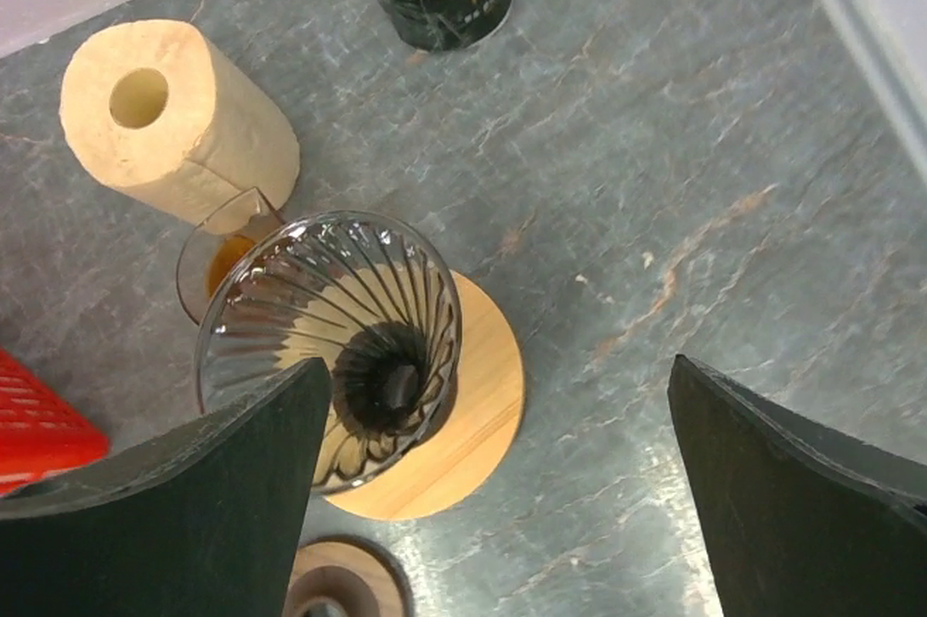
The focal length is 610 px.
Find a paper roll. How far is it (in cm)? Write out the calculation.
Location: (177, 134)
Edges: (119, 191), (235, 68)
Apparent size = √((235 - 119)² + (191 - 68)²) = 169 px
Actual size ≈ 10.6 cm
Depth = focal length · actual size / apparent size = 610 · 10.6 / 169 = 38.3 cm
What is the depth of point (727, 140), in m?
0.43
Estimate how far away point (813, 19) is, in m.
0.43
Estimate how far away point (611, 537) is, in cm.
39.0
